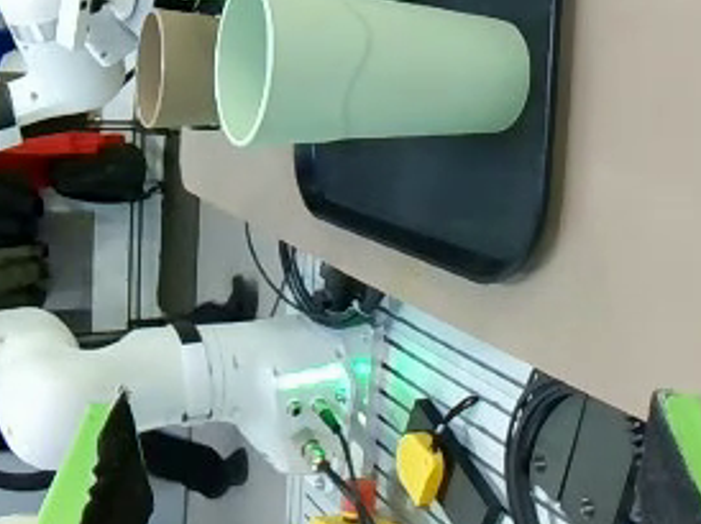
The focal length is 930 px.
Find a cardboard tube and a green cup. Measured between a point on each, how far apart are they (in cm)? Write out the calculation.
Cardboard tube: pixel (175, 98), depth ≈ 63.8 cm
Green cup: pixel (310, 62), depth ≈ 43.9 cm
Difference across the image ≈ 10.9 cm
Depth difference = 63.8 − 43.9 = 19.9 cm
Distance = √(difference across the image² + depth difference²) = √(10.9² + 19.9²) = 22.7 cm
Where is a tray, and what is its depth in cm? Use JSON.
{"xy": [459, 203], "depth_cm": 57.5}
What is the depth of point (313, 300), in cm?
102.2
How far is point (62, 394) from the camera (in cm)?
87.2
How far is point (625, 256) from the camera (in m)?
0.442
